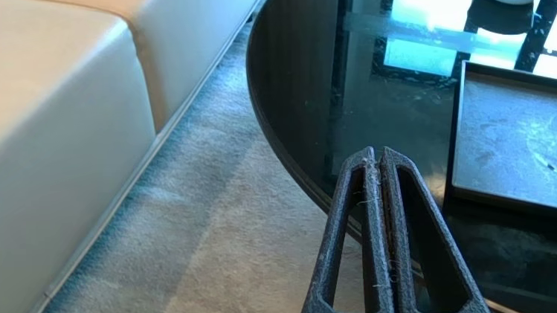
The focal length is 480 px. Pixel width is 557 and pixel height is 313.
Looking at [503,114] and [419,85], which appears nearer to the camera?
[503,114]

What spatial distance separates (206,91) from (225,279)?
2.010 feet

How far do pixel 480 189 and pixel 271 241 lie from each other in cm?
56.8

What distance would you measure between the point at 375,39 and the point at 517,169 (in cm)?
30.1

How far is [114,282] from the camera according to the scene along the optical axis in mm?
934

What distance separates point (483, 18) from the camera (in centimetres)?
76.1

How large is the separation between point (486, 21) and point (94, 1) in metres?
0.640

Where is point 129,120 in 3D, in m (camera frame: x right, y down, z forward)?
(-0.257, -0.062, 0.891)

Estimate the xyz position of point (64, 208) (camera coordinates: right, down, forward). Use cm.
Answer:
(-30.9, 7.7, 74.1)

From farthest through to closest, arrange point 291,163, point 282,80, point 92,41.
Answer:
point 92,41
point 282,80
point 291,163

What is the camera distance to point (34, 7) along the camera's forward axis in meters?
0.833

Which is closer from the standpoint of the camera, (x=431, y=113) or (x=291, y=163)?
(x=291, y=163)

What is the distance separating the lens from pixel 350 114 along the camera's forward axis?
586 millimetres

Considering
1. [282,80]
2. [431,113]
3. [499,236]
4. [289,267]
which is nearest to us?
[499,236]

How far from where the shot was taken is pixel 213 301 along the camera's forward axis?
89.2 cm

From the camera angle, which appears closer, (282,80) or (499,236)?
(499,236)

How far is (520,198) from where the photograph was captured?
0.457m

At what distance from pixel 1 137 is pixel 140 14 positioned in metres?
0.349

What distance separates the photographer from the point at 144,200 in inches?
42.92

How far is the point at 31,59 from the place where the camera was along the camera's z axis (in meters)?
0.714

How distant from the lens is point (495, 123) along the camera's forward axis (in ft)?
1.838

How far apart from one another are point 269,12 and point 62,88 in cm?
31.0

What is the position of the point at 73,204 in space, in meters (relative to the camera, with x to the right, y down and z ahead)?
(-0.304, 0.074, 0.761)
